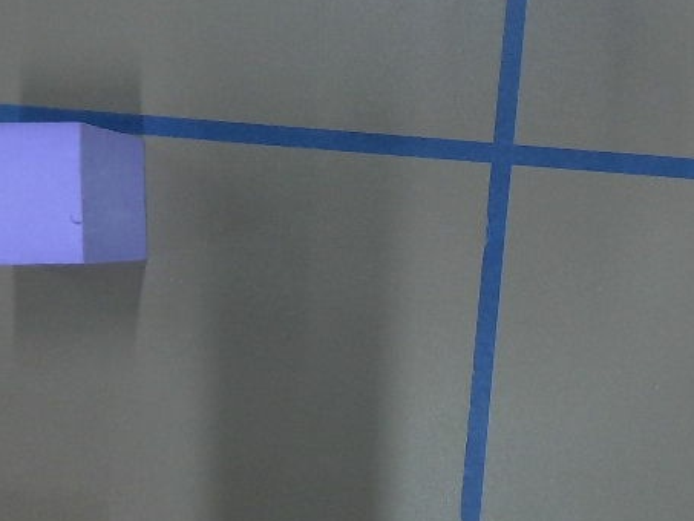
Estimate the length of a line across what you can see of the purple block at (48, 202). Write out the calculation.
Physical size ≈ 6.0 cm
Endpoints: (48, 123), (48, 264)
Size in pixels = 264 - 123 = 141 px
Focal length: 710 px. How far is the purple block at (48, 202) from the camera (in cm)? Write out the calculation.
Distance = focal length * physical size / size in pixels = 710 * 6.0 / 141 = 30.2 cm
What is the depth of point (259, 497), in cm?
35.8
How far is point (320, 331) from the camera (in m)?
0.355
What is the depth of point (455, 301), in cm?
35.3
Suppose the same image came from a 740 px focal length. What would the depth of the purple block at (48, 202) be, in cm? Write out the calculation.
Distance = focal length * physical size / size in pixels = 740 * 6.0 / 141 = 31.5 cm
